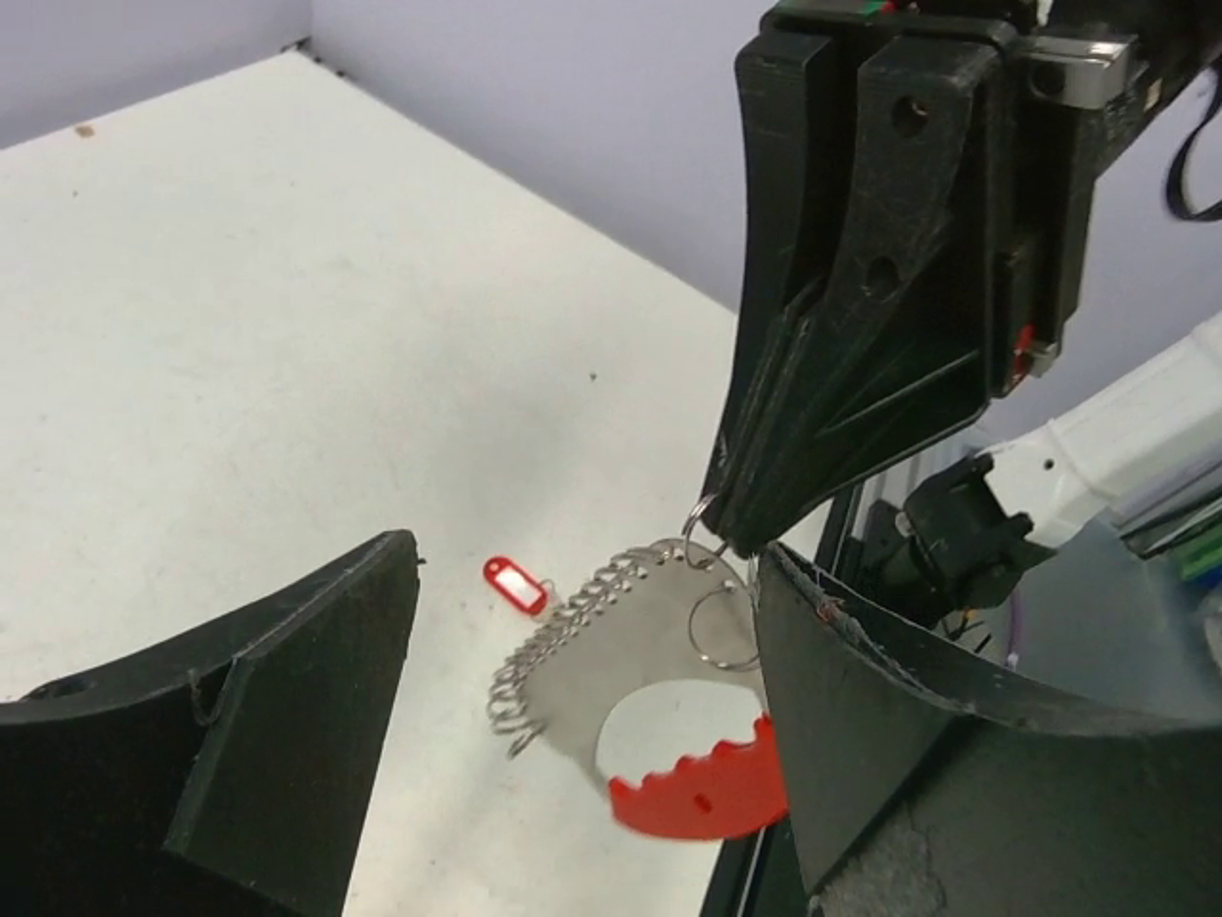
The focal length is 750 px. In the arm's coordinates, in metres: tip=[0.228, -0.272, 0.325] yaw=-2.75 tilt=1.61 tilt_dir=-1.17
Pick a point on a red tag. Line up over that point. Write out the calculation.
Red tag: at (506, 577)
Where the gripper would land: (395, 888)
Offset right in the image ≈ 0.035 m
Offset up in the image ≈ 0.185 m
Image right, in the arm's axes = (cos(yaw), sin(yaw)) = (cos(-2.75), sin(-2.75)) = (-0.924, -0.382)
Image up, in the arm's axes = (-sin(yaw), cos(yaw)) = (0.382, -0.924)
Move = offset right × image right + offset up × image up = 0.035 × (-0.924, -0.382) + 0.185 × (0.382, -0.924) = (0.038, -0.184) m
Goal = tip + move = (0.228, -0.272) + (0.038, -0.184) = (0.266, -0.456) m
Distance to move = √(0.038² + (-0.184)²) = 0.188 m
Lined up before moving (within 0.02 m)? 0.188 ≥ 0.02, so no
